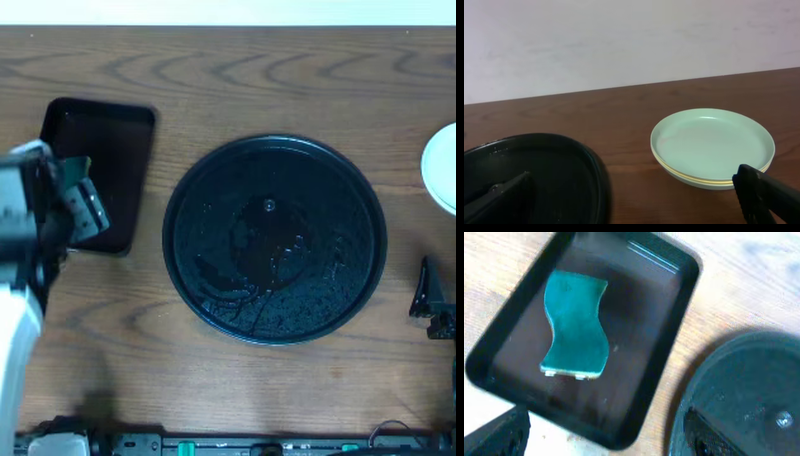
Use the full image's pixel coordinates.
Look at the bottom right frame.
### The green sponge seen at (575, 322): nearer than 0.3 m to the end effector's fingertips?
[A] Yes [B] No
A

